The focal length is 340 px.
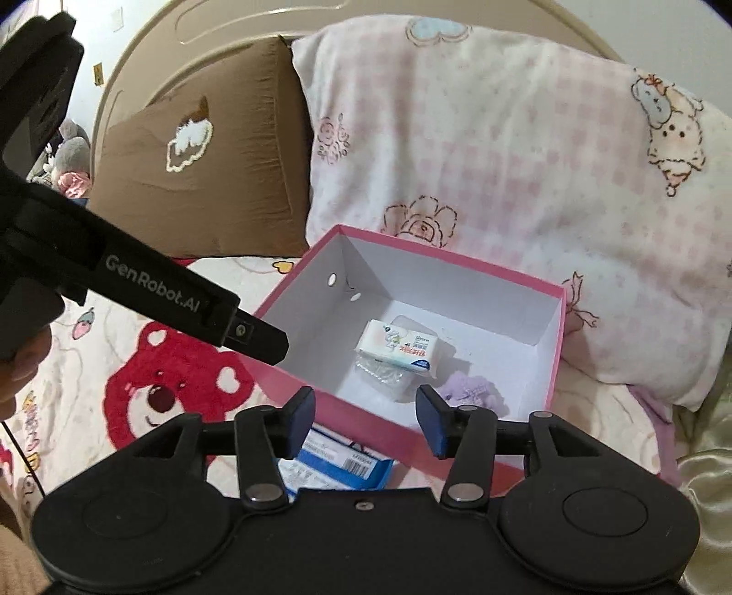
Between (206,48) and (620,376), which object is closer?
(620,376)

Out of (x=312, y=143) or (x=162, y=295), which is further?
(x=312, y=143)

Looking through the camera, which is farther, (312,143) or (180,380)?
(312,143)

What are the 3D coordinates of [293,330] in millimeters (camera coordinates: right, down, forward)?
(-84, 16, 396)

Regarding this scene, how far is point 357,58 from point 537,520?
1.468 ft

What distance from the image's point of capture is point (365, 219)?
0.436m

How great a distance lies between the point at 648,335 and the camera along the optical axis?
284 millimetres

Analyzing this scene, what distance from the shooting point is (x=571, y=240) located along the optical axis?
0.322m

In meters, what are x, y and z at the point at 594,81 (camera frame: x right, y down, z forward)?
(0.241, -0.247, 0.228)

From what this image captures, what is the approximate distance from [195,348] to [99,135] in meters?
0.894

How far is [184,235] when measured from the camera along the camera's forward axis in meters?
0.531

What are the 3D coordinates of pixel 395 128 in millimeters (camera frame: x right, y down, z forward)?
(37, -223, 359)

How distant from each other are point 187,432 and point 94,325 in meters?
0.597

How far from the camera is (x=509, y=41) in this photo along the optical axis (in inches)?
10.23

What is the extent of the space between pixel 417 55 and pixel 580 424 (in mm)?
460

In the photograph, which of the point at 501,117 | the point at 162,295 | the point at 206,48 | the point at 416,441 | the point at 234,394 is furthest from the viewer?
the point at 206,48

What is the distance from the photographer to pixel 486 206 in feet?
1.189

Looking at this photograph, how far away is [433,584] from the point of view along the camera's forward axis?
37 millimetres

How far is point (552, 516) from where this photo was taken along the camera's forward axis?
0.046 metres

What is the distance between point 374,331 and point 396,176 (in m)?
0.190

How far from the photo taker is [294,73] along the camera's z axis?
1.343 ft

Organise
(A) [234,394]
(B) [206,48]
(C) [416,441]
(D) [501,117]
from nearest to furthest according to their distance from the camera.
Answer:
(C) [416,441]
(D) [501,117]
(A) [234,394]
(B) [206,48]

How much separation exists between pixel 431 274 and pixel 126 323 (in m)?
0.492
